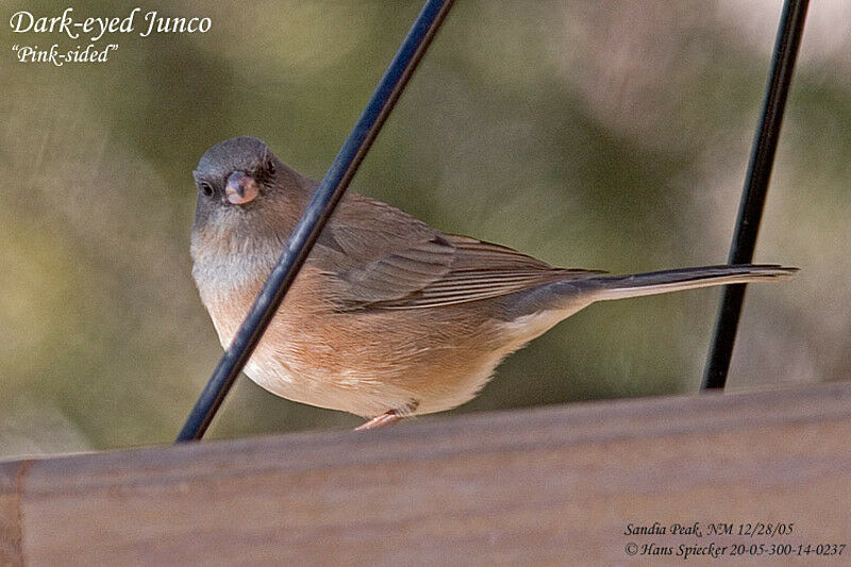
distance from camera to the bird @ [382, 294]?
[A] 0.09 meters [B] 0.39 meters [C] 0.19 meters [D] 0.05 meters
B
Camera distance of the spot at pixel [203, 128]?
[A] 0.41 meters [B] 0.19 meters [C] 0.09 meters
A
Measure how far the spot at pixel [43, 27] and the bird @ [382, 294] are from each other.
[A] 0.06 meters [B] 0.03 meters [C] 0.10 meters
C
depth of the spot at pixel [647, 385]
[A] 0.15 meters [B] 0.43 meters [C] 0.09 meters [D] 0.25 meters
B
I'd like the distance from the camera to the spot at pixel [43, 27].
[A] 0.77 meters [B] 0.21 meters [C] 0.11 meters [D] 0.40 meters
D
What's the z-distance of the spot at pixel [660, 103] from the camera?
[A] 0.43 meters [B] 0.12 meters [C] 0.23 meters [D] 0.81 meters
A
